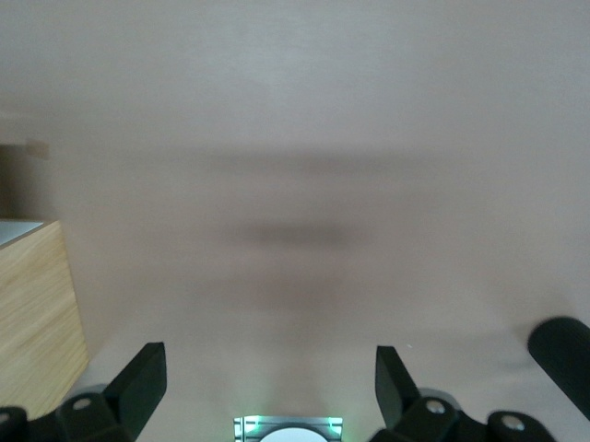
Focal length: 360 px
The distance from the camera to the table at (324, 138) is 47 cm.
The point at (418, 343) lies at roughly 59 cm from the camera.
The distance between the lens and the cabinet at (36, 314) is 47 cm.
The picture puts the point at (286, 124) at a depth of 46 cm.
